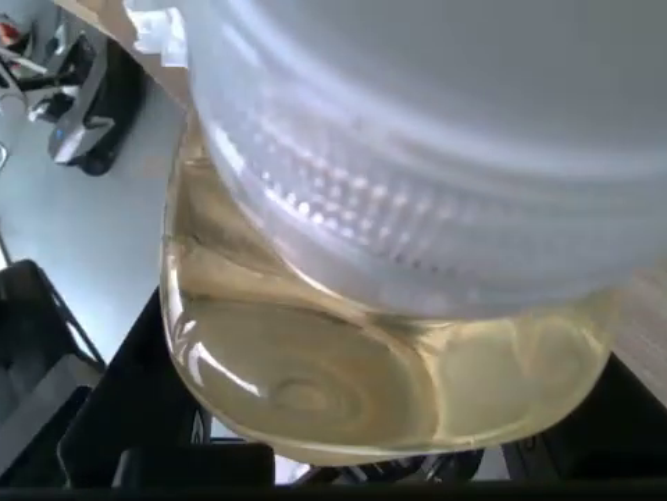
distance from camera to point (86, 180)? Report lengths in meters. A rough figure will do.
roughly 2.06 m
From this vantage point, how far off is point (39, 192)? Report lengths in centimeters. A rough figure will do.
roughly 228 cm
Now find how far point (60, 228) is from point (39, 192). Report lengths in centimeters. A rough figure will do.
roughly 37 cm
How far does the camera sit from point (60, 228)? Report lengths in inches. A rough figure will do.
roughly 82 in
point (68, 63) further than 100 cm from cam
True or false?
true
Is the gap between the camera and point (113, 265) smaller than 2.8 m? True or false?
true
